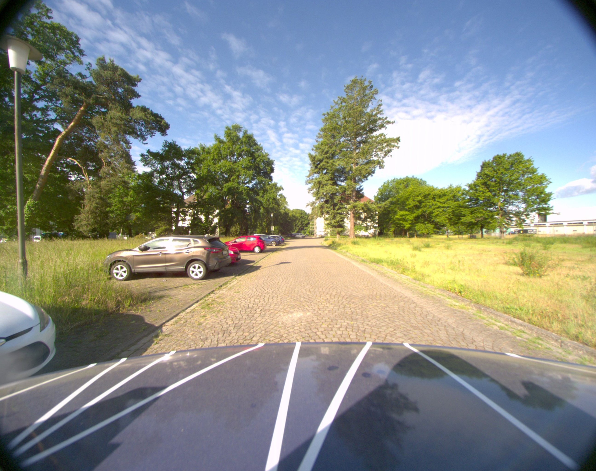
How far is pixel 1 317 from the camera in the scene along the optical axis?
2.34 m

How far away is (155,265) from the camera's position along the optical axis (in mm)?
7199

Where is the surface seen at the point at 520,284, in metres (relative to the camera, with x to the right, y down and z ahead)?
(6.69, 1.39, 6.31)

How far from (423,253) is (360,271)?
8.63m

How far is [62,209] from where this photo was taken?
905 inches

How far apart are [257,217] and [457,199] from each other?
128ft

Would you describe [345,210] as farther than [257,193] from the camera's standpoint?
No

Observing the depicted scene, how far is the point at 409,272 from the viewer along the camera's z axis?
7.87 m

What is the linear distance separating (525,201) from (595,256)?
1713 cm

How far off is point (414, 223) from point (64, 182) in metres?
53.7

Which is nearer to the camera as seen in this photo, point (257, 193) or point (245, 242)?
point (245, 242)

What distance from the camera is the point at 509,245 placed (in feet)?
65.6

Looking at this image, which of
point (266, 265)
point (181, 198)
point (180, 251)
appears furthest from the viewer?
point (181, 198)

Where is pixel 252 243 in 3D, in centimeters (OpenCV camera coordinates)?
(-391, 50, 1764)

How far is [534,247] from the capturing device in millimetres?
17823

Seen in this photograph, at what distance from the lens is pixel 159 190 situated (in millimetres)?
30516

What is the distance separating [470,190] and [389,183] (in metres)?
32.2

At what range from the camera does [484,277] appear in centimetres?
739

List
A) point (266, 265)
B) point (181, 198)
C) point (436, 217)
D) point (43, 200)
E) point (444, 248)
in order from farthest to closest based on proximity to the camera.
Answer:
point (436, 217), point (181, 198), point (43, 200), point (444, 248), point (266, 265)

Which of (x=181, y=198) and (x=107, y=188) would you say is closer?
(x=107, y=188)

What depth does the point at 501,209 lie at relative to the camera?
2804cm

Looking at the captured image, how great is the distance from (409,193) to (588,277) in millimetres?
40028

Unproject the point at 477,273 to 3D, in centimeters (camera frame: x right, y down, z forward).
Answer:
(664, 132, 781)
